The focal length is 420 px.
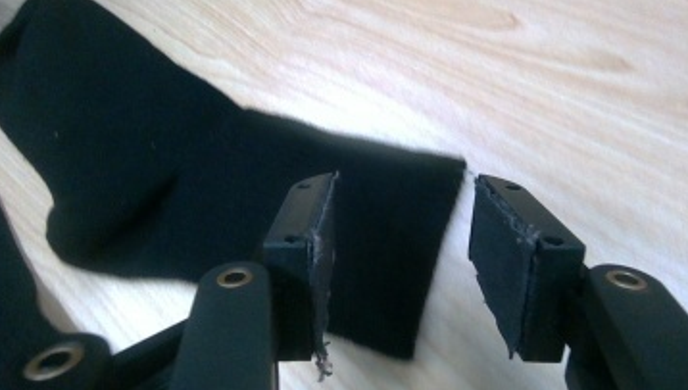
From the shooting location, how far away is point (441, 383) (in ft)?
0.408

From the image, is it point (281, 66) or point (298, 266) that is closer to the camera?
point (298, 266)

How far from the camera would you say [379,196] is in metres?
0.154

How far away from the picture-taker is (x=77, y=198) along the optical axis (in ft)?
0.574

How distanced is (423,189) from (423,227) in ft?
0.050

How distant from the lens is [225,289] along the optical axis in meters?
0.069

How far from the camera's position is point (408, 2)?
20.2cm

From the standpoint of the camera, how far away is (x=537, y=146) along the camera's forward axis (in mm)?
155

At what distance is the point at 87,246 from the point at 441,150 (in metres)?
0.142

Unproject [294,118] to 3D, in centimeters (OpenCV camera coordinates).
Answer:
(-2.1, -3.3, 18.0)

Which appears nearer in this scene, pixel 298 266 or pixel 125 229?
pixel 298 266

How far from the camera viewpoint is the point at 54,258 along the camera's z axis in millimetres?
167

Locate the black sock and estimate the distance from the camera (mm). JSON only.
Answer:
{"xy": [245, 193], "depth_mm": 165}

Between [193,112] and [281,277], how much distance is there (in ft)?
0.444

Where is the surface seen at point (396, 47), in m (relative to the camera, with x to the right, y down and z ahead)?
(0.024, -0.068, 0.190)

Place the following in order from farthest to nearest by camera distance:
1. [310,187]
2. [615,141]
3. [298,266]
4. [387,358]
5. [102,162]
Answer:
1. [102,162]
2. [615,141]
3. [387,358]
4. [310,187]
5. [298,266]

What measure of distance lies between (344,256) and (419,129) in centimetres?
6.0

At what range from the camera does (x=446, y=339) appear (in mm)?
130
